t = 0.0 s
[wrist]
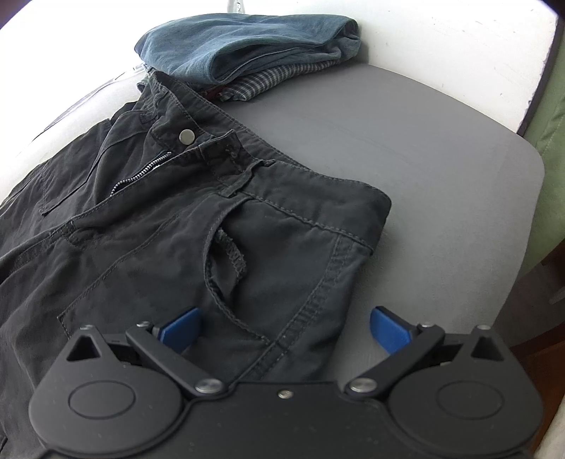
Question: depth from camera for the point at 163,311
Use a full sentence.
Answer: The depth at the point at 163,311 is 13.6 cm.

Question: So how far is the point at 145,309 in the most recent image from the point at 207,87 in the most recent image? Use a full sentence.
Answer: distance from the point at 145,309 in the most recent image to the point at 207,87 in the most recent image is roughly 27.7 cm

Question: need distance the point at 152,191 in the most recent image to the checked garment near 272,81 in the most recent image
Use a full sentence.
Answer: Between the point at 152,191 in the most recent image and the checked garment near 272,81 in the most recent image, the distance is 23.4 cm.

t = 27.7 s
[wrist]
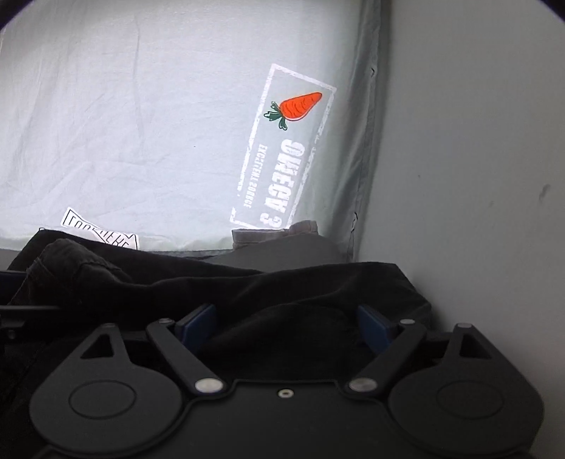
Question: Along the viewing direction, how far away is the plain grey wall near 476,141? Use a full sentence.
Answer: The plain grey wall near 476,141 appears at a camera distance of 10.9 cm.

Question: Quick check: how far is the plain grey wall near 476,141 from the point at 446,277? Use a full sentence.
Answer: As the crow flies, the plain grey wall near 476,141 to the point at 446,277 is 8.1 cm.

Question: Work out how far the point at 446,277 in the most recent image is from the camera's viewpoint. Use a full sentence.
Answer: The estimated depth of the point at 446,277 in the most recent image from the camera is 13.7 cm.

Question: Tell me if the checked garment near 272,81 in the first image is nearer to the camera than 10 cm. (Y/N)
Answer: N

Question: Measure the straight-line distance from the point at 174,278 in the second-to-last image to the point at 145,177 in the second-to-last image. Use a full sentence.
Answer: The distance of the point at 174,278 in the second-to-last image from the point at 145,177 in the second-to-last image is about 9.4 cm.

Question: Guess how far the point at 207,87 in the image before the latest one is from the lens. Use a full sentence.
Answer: The image puts the point at 207,87 in the image before the latest one at a depth of 28.0 cm.

